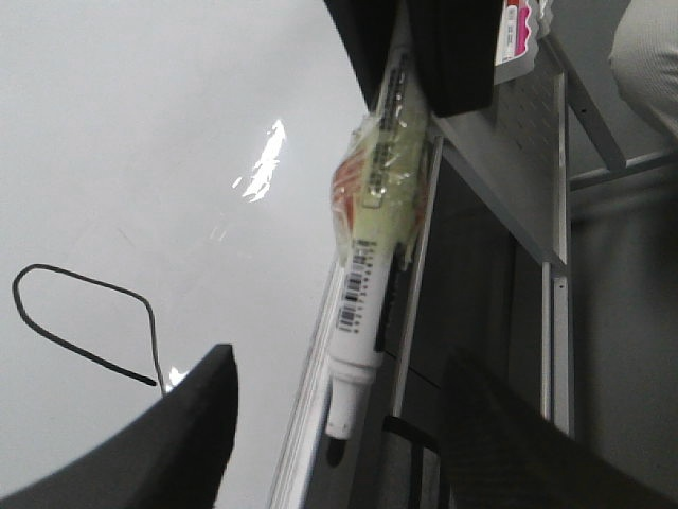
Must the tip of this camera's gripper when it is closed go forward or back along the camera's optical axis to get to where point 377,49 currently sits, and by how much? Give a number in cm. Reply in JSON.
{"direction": "forward", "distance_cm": 2.9}

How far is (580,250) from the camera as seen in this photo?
1.359 metres

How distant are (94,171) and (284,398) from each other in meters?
0.185

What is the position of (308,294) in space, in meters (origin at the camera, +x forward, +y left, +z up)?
(0.338, 0.020, -0.039)

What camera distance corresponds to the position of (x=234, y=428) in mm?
107

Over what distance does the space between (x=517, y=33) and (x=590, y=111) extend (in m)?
0.736

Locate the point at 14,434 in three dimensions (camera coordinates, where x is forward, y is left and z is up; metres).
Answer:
(0.255, 0.158, -0.097)

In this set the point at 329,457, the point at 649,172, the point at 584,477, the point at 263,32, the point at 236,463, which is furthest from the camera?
the point at 649,172

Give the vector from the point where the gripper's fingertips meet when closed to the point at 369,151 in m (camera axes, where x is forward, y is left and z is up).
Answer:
(0.024, -0.008, 0.055)

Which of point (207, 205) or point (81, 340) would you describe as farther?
point (207, 205)

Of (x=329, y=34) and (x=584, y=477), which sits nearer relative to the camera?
(x=584, y=477)

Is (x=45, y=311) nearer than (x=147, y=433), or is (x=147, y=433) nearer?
(x=147, y=433)

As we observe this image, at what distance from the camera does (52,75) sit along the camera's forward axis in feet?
1.170

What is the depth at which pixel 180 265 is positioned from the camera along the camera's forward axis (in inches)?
12.63

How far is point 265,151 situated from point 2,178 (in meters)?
0.163

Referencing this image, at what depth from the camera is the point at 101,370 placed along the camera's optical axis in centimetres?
28.0

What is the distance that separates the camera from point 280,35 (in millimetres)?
443

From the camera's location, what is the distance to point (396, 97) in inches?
5.44

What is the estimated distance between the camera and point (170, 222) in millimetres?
332

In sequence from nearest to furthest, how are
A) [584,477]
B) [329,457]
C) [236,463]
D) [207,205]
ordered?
[584,477]
[329,457]
[236,463]
[207,205]

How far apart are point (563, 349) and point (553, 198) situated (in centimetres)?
28.5

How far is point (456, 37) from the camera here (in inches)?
5.25

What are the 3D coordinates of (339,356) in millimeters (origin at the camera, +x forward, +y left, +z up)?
(131, 0, -31)

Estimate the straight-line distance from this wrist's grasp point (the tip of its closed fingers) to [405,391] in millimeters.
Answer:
324

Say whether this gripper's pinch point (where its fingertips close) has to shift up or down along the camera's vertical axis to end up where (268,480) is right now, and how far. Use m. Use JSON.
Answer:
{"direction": "down", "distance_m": 0.099}

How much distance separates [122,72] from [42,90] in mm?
53

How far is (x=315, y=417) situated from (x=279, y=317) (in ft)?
0.207
